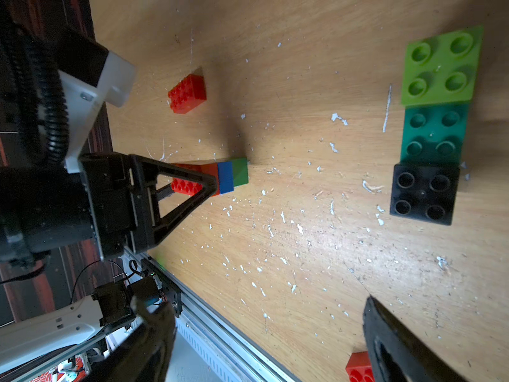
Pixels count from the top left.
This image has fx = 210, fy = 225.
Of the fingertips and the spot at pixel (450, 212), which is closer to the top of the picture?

The spot at pixel (450, 212)

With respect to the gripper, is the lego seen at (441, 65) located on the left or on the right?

Right

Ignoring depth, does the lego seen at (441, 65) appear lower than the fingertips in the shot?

No

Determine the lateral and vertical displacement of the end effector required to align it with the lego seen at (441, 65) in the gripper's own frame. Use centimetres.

Right 9.1 centimetres, up 9.2 centimetres

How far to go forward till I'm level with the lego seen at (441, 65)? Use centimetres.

About 6.4 centimetres

